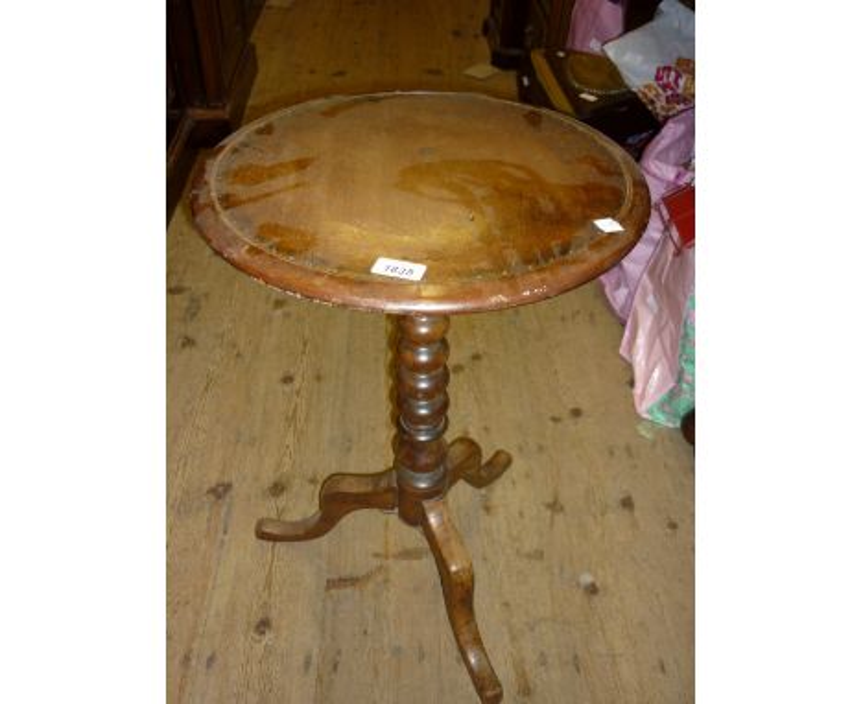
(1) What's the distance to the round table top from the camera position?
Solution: Roughly 1.38 m
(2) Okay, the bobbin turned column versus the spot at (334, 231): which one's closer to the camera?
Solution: The spot at (334, 231)
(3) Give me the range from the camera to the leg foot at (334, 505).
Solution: Roughly 1.72 m
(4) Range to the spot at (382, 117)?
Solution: Roughly 1.57 m
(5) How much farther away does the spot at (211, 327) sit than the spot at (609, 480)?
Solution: Roughly 0.31 m
